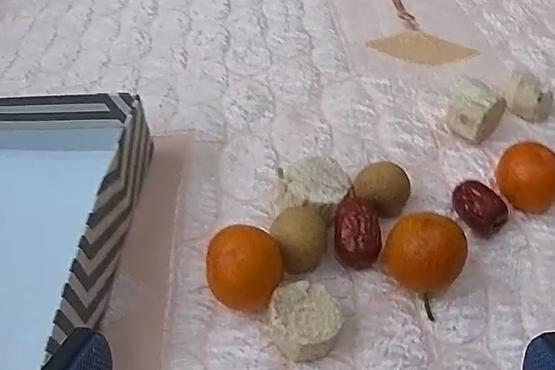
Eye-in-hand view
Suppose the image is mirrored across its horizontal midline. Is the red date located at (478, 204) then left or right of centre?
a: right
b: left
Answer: a
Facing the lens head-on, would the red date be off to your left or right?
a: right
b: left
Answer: b
